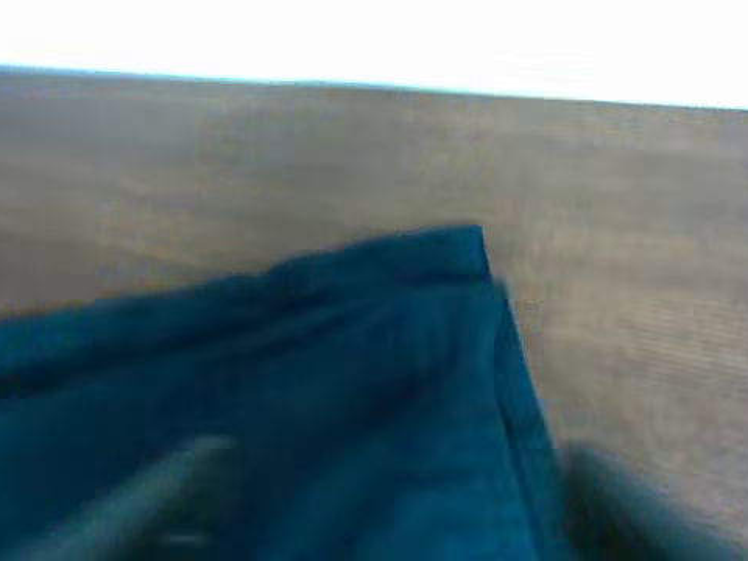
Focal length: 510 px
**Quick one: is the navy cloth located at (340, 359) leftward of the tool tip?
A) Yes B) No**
A

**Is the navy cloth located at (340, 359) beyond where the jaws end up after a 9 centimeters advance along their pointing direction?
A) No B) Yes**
B

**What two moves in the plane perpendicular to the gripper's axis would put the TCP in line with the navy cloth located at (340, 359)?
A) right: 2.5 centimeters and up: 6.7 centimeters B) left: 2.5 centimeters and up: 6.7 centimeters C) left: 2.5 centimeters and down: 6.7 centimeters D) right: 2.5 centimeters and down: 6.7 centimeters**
C

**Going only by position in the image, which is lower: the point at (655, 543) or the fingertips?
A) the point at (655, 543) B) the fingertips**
A

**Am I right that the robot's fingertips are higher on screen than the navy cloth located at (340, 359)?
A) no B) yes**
A

